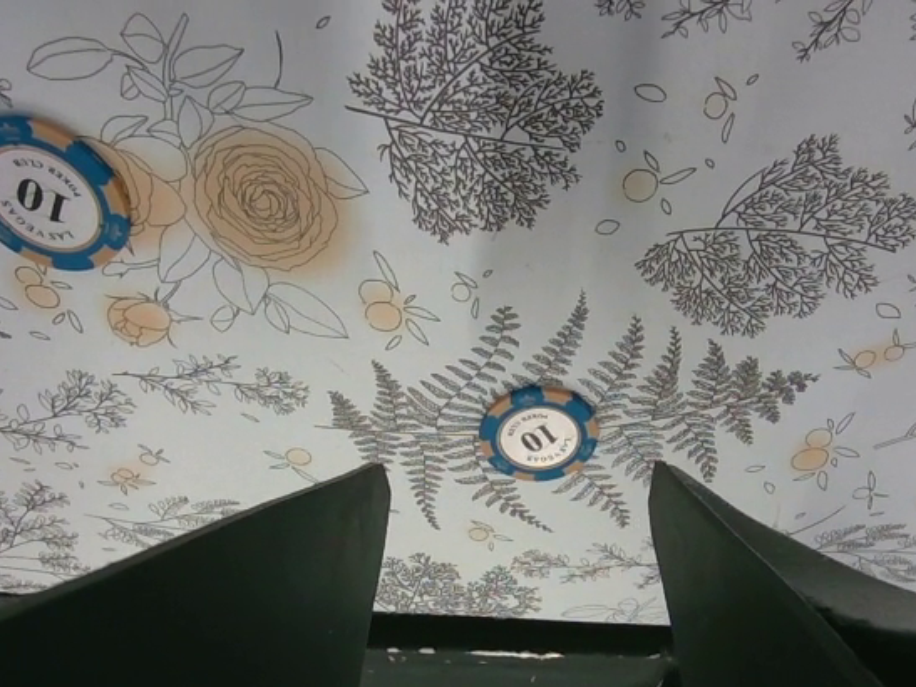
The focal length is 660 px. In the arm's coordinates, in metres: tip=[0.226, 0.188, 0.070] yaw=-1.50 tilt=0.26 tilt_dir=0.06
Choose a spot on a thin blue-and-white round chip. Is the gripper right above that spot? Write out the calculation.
Thin blue-and-white round chip: pixel (62, 205)
Where the gripper would land: (516, 342)
Error right in the image ≈ -0.117 m
Error up in the image ≈ 0.045 m
Image right, in the arm's axes = (cos(yaw), sin(yaw)) = (cos(-1.50), sin(-1.50)) = (0.071, -0.997)
Image up, in the arm's axes = (-sin(yaw), cos(yaw)) = (0.997, 0.071)
Move = error right × image right + error up × image up = -0.117 × (0.071, -0.997) + 0.045 × (0.997, 0.071) = (0.037, 0.120) m
Goal = tip + move = (0.226, 0.188) + (0.037, 0.120) = (0.263, 0.308) m
Distance to move = √(0.037² + 0.120²) = 0.126 m
Lined up (within 0.02 m)? 0.126 ≥ 0.02, so no
